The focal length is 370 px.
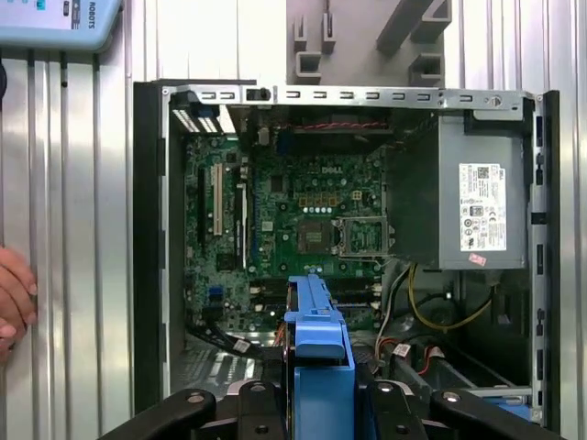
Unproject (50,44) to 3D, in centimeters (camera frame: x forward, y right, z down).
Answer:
(42.8, -28.6, -21.4)

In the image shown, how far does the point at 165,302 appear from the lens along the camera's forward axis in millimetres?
295

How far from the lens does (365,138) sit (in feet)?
1.11

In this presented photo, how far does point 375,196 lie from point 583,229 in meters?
0.30

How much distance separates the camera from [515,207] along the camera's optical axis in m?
0.32

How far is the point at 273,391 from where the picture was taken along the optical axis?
0.11 meters

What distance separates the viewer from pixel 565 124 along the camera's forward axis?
49.5 centimetres

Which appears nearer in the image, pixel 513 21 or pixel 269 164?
pixel 269 164

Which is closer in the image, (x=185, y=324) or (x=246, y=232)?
(x=246, y=232)

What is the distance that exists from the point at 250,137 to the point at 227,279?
0.17 meters

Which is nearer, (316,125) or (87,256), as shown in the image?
(316,125)

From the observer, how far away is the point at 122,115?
18.18 inches

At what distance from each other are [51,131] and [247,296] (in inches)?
12.74

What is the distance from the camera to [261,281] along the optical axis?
441 mm

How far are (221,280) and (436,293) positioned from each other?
0.28m

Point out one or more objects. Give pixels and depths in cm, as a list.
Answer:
- disk (317, 321): 14.3 cm

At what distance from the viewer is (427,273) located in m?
0.47

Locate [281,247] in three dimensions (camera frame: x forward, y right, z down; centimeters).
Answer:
(45.2, -1.3, 2.9)
